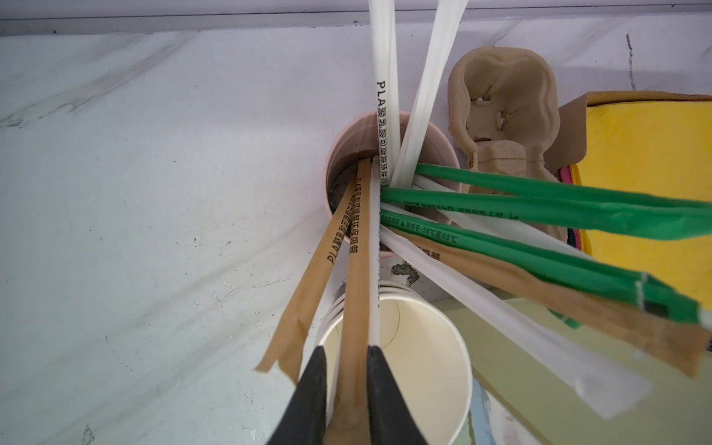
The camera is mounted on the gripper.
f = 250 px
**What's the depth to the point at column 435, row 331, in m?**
0.153 m.

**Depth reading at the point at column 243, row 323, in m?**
0.269 m.

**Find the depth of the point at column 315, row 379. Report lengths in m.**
0.075 m.

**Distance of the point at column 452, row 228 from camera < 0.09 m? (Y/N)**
N.

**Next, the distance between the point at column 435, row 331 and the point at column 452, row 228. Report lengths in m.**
0.065 m.

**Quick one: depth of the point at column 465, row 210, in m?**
0.133 m.

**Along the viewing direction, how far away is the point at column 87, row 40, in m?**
0.276 m.

